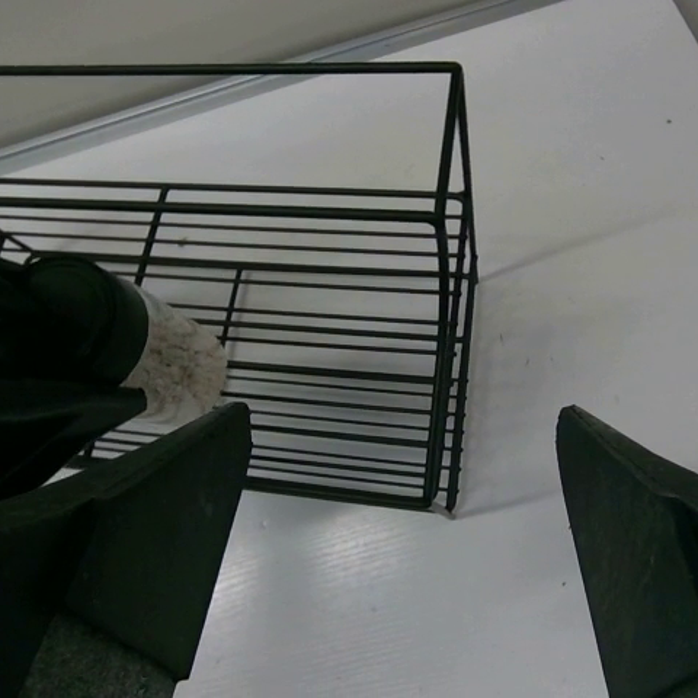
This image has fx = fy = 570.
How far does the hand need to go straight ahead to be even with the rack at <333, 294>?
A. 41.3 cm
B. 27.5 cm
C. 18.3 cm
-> B.
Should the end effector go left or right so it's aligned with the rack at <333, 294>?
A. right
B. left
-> B.
